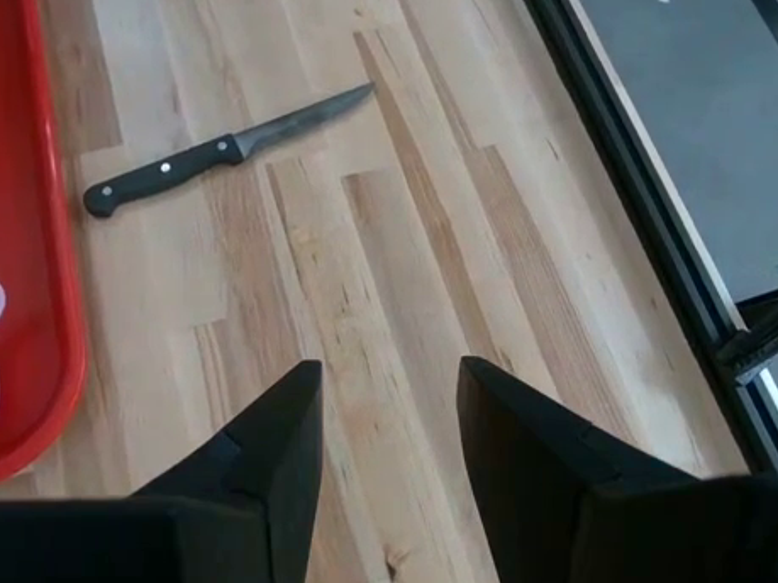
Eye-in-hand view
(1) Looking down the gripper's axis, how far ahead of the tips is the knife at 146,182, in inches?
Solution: 10.2 in.
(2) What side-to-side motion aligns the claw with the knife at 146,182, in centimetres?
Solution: Left by 13.2 cm.
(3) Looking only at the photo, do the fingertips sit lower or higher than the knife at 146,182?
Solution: Lower.
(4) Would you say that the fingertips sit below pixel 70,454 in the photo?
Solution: No.
